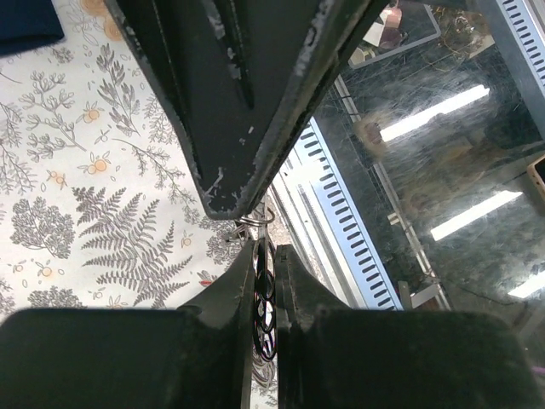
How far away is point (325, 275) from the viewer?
0.382 metres

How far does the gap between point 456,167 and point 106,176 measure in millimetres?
424

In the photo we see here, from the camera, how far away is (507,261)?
1.398ft

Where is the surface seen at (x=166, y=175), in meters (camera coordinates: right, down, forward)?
(-0.120, -0.036, 0.366)

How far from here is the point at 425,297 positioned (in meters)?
0.402

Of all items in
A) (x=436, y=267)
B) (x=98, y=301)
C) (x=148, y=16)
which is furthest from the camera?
(x=436, y=267)

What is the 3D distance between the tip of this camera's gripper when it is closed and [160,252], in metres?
0.240

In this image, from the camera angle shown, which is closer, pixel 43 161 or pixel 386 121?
pixel 43 161

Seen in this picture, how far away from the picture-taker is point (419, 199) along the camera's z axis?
0.414 meters

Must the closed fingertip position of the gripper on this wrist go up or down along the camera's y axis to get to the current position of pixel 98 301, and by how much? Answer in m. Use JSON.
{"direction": "down", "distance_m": 0.077}

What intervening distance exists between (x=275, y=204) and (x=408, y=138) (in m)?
0.193

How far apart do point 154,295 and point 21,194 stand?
0.172 m

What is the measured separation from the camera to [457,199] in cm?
42.3

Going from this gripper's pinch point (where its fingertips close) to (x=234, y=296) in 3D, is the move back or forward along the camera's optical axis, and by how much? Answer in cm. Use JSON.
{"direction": "back", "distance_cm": 6.5}

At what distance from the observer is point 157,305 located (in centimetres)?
34.9

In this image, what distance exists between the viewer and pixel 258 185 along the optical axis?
8.9 centimetres

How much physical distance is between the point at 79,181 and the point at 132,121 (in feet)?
0.283

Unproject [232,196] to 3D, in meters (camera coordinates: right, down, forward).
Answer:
(-0.012, -0.003, 0.093)

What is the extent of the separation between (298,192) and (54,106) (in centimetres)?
28.3

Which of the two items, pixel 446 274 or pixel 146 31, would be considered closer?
pixel 146 31

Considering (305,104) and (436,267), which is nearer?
(305,104)

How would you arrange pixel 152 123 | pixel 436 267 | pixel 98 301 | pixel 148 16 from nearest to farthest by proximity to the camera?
1. pixel 148 16
2. pixel 98 301
3. pixel 152 123
4. pixel 436 267

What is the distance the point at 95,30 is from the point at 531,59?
0.576 m

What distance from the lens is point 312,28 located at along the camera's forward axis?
6.4cm

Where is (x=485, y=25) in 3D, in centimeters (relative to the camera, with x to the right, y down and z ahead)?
(29.7, -25.9, 46.0)

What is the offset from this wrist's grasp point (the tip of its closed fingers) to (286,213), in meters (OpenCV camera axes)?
(0.018, -0.013, 0.235)

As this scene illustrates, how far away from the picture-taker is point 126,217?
35.4cm
